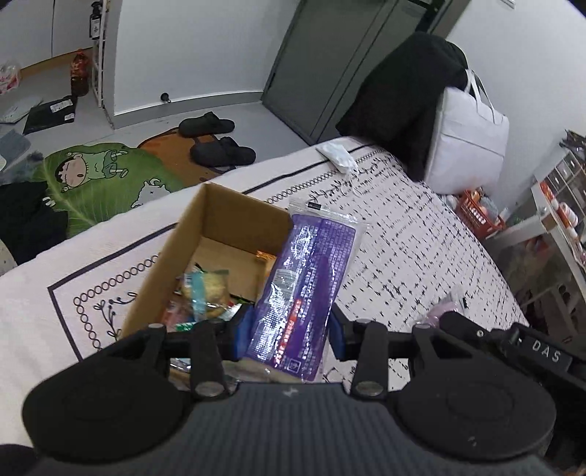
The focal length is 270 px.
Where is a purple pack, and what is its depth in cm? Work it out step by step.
Position in the image: (292, 311)
Edges: (268, 279), (334, 299)
Size in the image = sqrt((334 - 268)^2 + (299 - 279)^2) = 69 px
Real size ≈ 3.6 cm
Depth = focal length * real size / size in the image = 270 * 3.6 / 69 = 14.1 cm
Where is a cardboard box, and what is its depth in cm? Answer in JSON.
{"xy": [222, 229], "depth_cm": 33.0}
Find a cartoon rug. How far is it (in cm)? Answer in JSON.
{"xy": [96, 182], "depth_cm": 79.2}
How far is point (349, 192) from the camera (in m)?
0.501
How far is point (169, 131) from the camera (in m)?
1.068
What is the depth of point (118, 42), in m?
0.670
